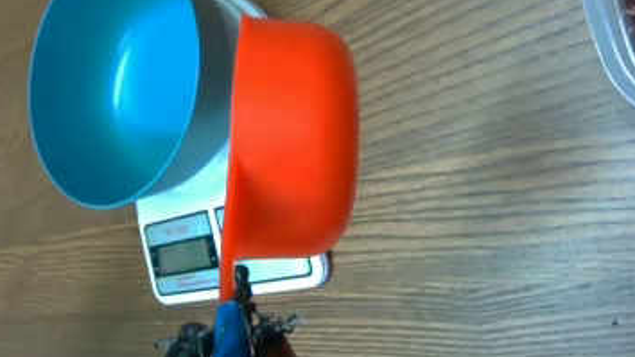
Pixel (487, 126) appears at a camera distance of 0.332m.
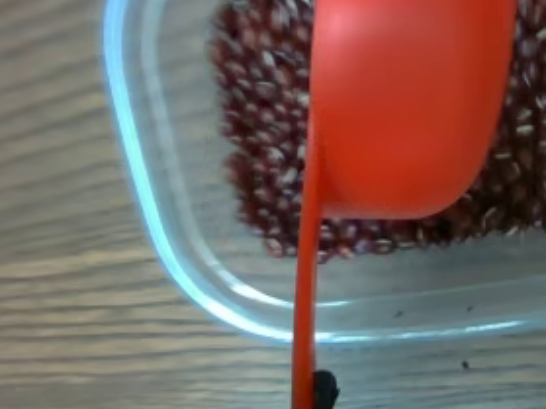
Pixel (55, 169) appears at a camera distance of 0.251m.
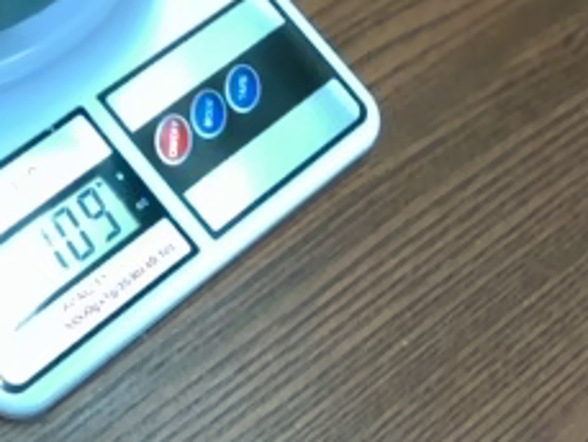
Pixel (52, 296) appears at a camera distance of 0.223m.
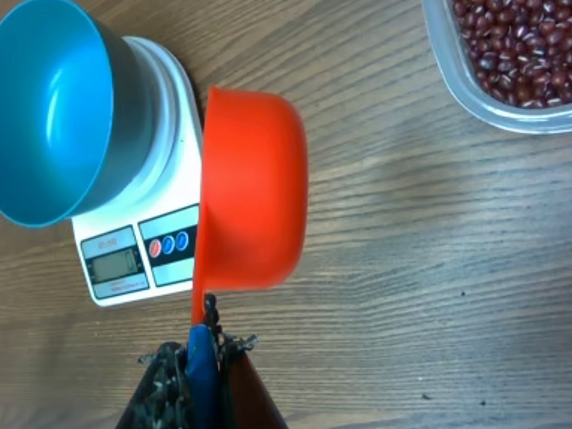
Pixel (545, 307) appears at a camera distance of 0.288m.
